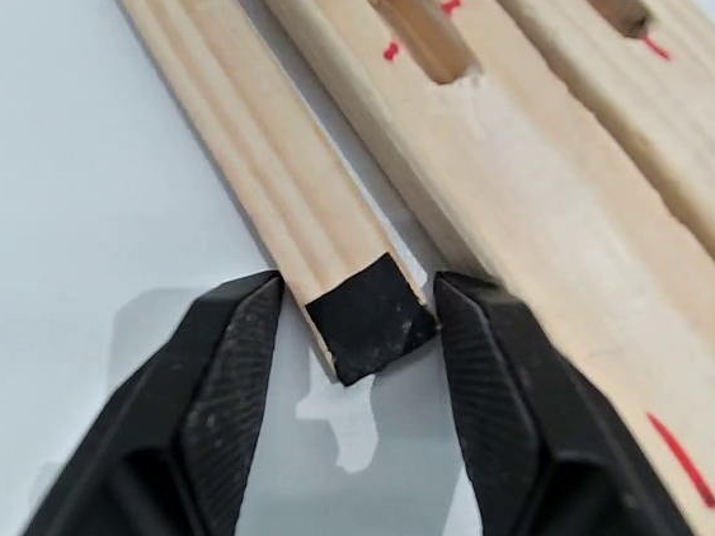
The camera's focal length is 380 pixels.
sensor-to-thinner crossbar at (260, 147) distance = 10.5 centimetres.
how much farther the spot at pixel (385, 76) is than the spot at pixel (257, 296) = 2.0 centimetres.
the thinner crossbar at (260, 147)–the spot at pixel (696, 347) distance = 11.6 centimetres.
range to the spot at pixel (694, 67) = 10.1 centimetres.
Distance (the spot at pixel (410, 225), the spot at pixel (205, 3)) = 9.0 centimetres.
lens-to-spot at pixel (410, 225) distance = 11.1 centimetres.
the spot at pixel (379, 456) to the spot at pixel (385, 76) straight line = 9.4 centimetres.
